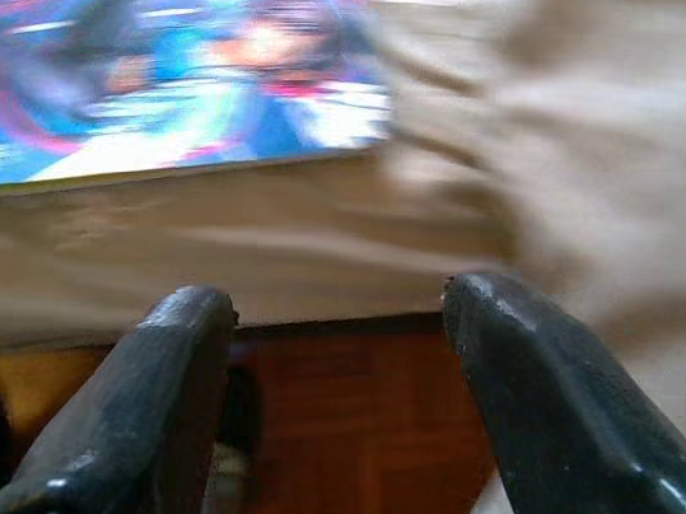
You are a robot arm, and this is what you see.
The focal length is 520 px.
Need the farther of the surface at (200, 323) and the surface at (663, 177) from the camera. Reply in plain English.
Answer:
Of the surface at (200, 323) and the surface at (663, 177), the one sitting further away is the surface at (663, 177).
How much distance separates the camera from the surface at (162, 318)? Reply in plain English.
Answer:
The surface at (162, 318) lies at roughly 3.0 inches from the camera.
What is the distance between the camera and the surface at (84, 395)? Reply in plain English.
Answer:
The surface at (84, 395) lies at roughly 2.4 inches from the camera.
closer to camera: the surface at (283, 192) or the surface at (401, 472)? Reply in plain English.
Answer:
Depth-wise, of the surface at (283, 192) and the surface at (401, 472), the nearer is the surface at (283, 192).
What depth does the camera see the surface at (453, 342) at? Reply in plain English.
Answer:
The depth of the surface at (453, 342) is 4.0 inches.
